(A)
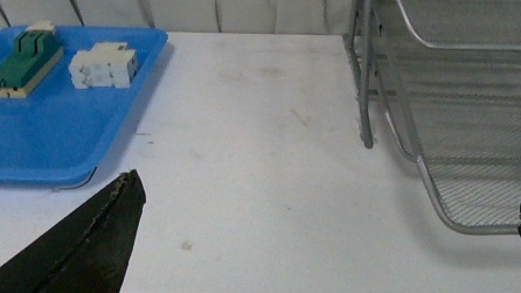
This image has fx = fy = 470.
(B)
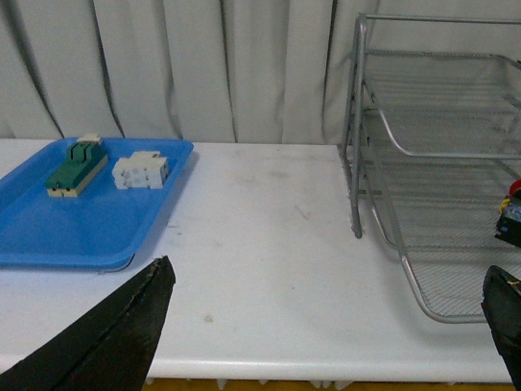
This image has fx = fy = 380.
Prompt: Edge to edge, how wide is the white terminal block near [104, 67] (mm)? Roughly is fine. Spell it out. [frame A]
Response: eighty-eight millimetres

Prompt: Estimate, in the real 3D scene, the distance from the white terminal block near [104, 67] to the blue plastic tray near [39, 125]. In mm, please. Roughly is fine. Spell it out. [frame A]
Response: one hundred eight millimetres

